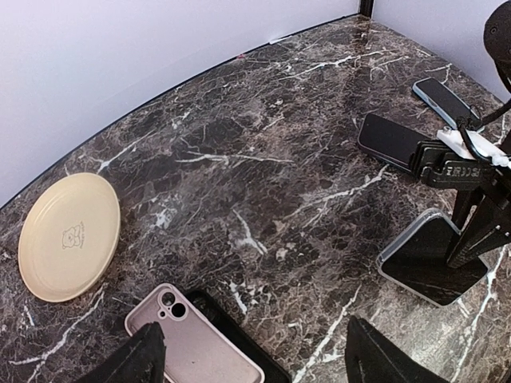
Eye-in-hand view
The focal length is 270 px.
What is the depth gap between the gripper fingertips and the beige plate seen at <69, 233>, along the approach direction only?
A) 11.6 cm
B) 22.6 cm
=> B)
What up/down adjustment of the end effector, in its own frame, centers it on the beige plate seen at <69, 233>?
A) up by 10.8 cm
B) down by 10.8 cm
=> B)
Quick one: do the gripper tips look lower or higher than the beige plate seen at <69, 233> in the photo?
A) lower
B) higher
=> A)
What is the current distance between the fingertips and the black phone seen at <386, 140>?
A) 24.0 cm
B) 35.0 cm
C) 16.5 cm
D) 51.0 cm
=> B)
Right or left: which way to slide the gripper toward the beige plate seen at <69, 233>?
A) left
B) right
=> A)
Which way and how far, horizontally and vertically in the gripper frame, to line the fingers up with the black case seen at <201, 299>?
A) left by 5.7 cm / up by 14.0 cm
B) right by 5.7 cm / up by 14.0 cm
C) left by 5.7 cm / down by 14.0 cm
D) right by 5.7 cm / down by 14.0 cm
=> C)
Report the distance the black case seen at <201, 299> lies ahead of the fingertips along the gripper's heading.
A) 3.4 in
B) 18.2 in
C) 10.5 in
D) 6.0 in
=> D)
